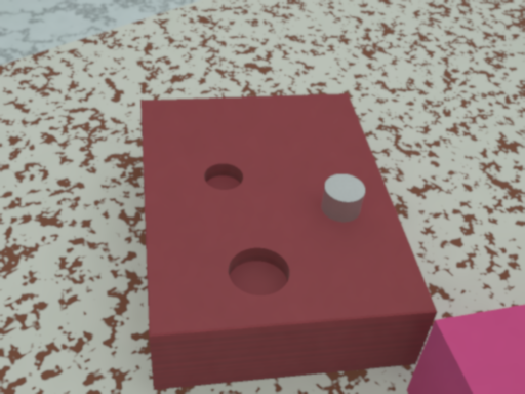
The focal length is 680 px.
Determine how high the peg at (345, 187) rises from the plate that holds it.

10mm

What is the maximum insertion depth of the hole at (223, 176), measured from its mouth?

6mm

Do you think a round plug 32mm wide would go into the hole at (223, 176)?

no

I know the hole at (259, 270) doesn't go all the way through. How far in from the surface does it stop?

7mm

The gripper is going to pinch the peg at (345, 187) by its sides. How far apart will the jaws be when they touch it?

14mm

